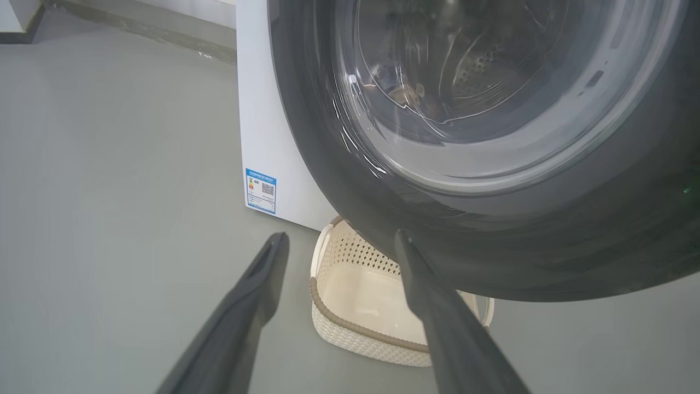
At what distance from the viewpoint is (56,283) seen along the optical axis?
1.320ft

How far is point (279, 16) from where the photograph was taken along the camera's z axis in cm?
31.1

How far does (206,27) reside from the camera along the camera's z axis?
101.4cm

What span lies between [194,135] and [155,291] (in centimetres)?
44.7

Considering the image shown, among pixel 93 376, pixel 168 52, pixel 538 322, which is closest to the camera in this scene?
pixel 93 376

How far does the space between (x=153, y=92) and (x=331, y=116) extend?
28.64 inches

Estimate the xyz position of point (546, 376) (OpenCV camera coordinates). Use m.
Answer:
(0.360, 0.339, 0.469)

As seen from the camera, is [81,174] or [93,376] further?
[81,174]

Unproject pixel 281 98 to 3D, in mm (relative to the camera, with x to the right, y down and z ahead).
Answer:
(-96, -130, 376)

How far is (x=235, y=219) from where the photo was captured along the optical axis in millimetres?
577

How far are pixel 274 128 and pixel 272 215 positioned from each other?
8.65 inches

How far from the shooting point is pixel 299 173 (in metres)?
0.49

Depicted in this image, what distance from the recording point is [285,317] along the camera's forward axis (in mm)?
455

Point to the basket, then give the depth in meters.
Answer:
(372,296), 0.531 meters

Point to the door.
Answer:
(492, 137)

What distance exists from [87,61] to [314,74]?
37.52 inches

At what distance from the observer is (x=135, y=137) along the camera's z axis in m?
0.67

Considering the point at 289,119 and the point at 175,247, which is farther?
the point at 175,247

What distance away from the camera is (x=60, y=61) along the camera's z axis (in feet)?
2.55
